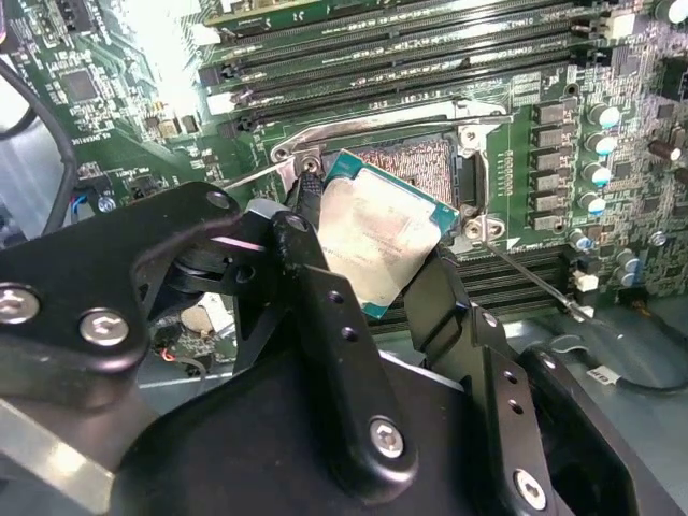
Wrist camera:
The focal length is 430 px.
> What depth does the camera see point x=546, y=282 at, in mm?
220 mm
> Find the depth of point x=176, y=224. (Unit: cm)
8.8 cm
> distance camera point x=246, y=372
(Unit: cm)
7.1 cm
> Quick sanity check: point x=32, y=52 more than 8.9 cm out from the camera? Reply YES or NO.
YES
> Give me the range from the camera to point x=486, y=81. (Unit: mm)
173 mm
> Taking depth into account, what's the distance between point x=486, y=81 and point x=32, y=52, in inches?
7.1 in
